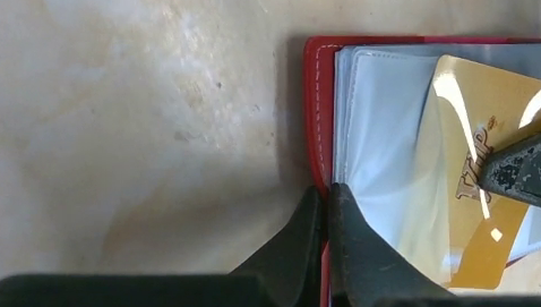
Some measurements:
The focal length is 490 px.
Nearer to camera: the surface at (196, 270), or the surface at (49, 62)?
For the surface at (196, 270) versus the surface at (49, 62), closer to the camera is the surface at (49, 62).
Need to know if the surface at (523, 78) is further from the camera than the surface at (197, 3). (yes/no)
yes
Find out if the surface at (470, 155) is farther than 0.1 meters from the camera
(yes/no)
yes
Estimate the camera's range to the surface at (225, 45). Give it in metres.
The distance between the lens and the surface at (225, 45) is 0.131 meters.
